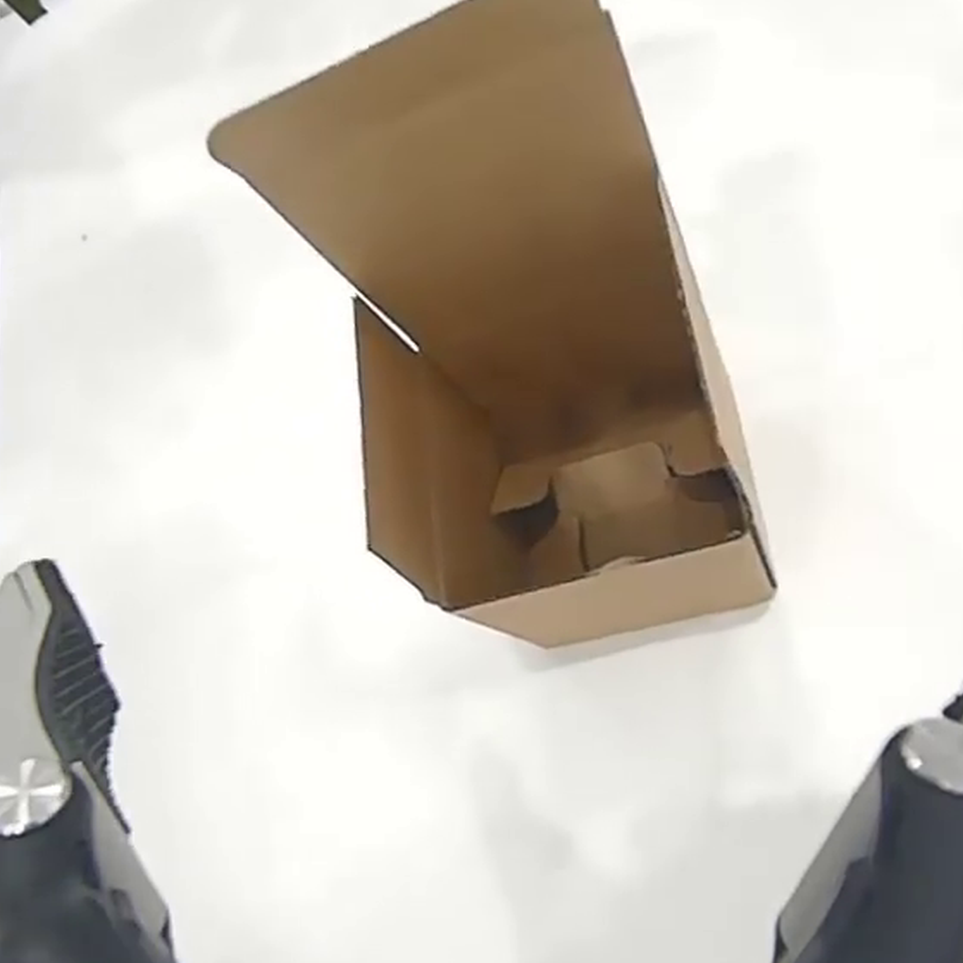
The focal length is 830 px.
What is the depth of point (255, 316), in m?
0.377
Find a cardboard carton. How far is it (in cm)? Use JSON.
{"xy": [559, 478], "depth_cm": 29.4}
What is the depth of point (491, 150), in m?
0.192
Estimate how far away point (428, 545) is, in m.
0.223
